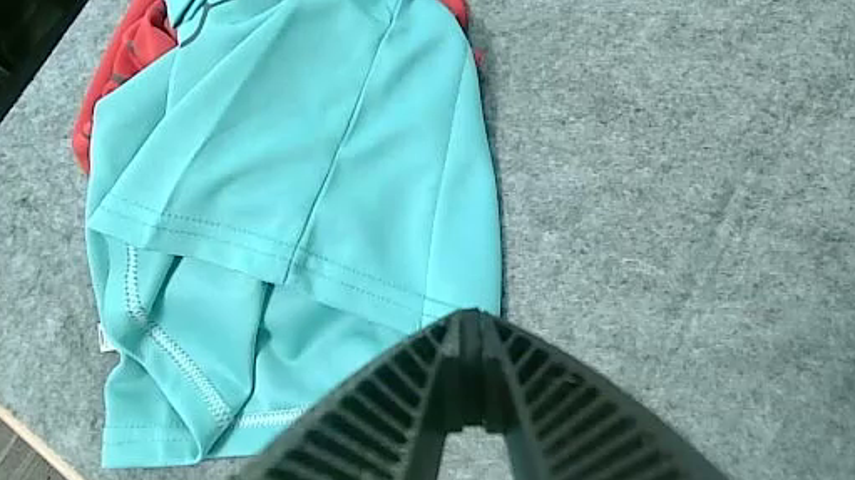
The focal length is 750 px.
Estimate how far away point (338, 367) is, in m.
0.32
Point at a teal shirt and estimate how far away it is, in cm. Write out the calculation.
Location: (295, 134)
Endpoints: (87, 185), (488, 148)
Size in the image = sqrt((488 - 87)^2 + (185 - 148)^2) = 403 px
Actual size ≈ 17.1 cm
Depth = focal length * actual size / size in the image = 750 * 17.1 / 403 = 31.8 cm
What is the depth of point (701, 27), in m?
0.33
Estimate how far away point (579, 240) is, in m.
0.32
